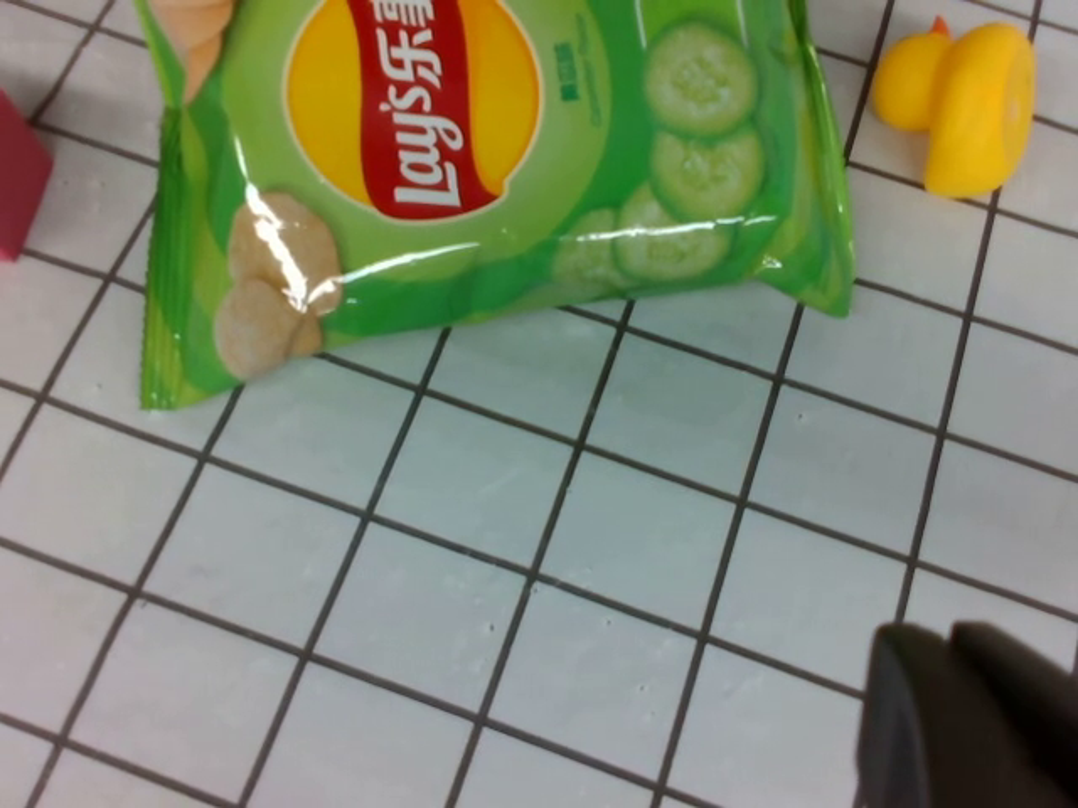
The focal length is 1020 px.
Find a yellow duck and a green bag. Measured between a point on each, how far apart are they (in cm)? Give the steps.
Yellow duck: pixel (964, 91), depth ≈ 29.7 cm
Green bag: pixel (383, 167), depth ≈ 25.7 cm
Difference in the image plane ≈ 16.5 cm
Depth difference = 29.7 − 25.7 = 4.0 cm
Distance = √(difference in the image plane² + depth difference²) = √(16.5² + 4.0²) = 17.0 cm
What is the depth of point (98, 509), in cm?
27.6
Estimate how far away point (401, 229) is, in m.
0.257
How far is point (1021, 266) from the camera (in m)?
0.317
